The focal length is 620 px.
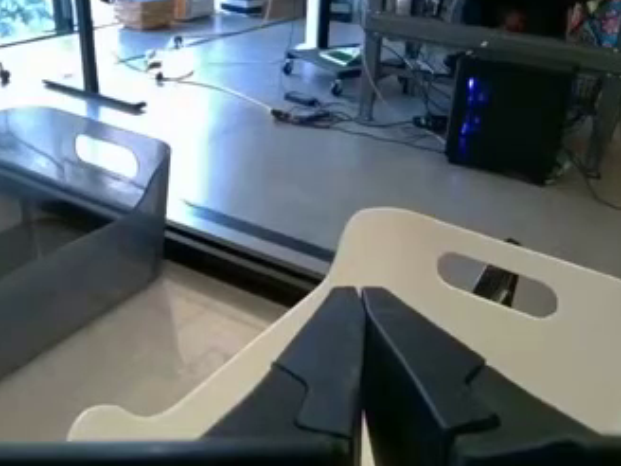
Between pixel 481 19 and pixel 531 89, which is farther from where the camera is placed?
pixel 481 19

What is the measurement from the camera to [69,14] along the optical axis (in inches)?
171.56

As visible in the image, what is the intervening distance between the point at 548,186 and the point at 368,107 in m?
1.065

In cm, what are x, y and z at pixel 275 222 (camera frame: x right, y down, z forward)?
(-12.7, -4.0, 224.9)

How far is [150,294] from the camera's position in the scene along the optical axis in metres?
0.362

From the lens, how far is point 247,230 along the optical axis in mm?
2183

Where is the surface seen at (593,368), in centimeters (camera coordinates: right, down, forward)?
(11.7, 5.6, 25.5)

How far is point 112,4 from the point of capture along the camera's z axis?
188.84 inches

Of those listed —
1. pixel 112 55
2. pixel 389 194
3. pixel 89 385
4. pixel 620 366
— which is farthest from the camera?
pixel 112 55

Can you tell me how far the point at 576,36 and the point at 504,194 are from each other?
3.421 feet

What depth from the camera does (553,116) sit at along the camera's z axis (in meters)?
2.594

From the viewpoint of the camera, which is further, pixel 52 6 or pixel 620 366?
pixel 52 6

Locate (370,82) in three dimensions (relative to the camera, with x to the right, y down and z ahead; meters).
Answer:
(0.317, -0.798, 3.212)

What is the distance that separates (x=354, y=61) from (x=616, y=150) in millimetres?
1589

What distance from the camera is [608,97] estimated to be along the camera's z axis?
266.7 centimetres

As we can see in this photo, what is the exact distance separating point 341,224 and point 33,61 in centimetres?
262.7

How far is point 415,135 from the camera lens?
309.7 centimetres

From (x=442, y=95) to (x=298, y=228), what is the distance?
148.2cm

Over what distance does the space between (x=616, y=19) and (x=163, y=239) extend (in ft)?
10.455

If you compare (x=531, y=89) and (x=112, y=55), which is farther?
(x=112, y=55)

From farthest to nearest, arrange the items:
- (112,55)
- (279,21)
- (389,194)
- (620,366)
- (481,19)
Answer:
(279,21) → (112,55) → (481,19) → (389,194) → (620,366)

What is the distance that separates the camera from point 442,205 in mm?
2435

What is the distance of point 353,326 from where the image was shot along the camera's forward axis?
0.087m
